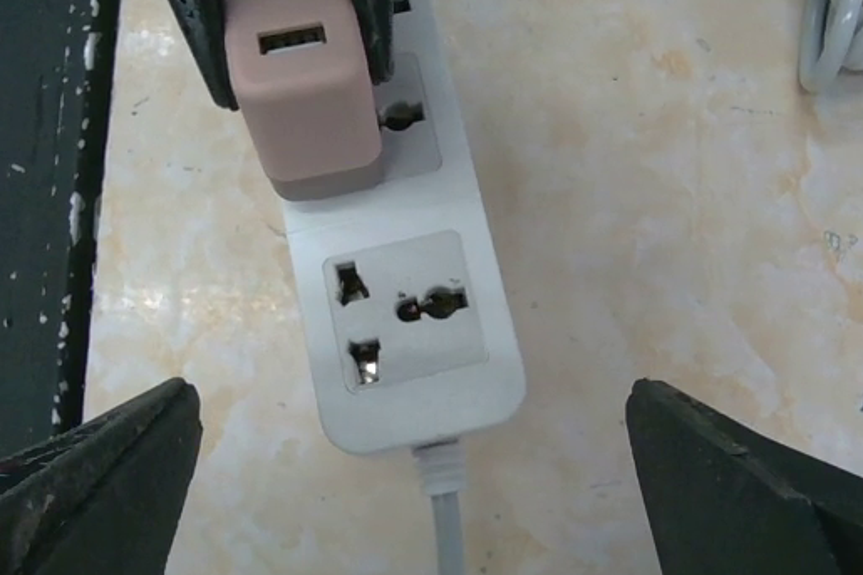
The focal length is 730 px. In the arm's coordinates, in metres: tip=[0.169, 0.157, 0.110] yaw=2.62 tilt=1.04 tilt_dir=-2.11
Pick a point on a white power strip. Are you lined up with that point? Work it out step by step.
White power strip: pixel (413, 349)
Going straight down, the gripper lands at: (416, 404)
Error right in the image: about -0.001 m
Error up in the image: about 0.012 m
Image right, in the arm's axes = (cos(yaw), sin(yaw)) = (cos(2.62), sin(2.62)) = (-0.867, 0.498)
Image up, in the arm's axes = (-sin(yaw), cos(yaw)) = (-0.498, -0.867)
Move = error right * image right + error up * image up = -0.001 * (-0.867, 0.498) + 0.012 * (-0.498, -0.867) = (-0.005, -0.011) m
New position = tip + move = (0.169, 0.157) + (-0.005, -0.011) = (0.164, 0.146) m
Length of the move = sqrt((-0.005)^2 + (-0.011)^2) = 0.012 m
Lined up (within 0.02 m)? 0.012 < 0.02, so yes
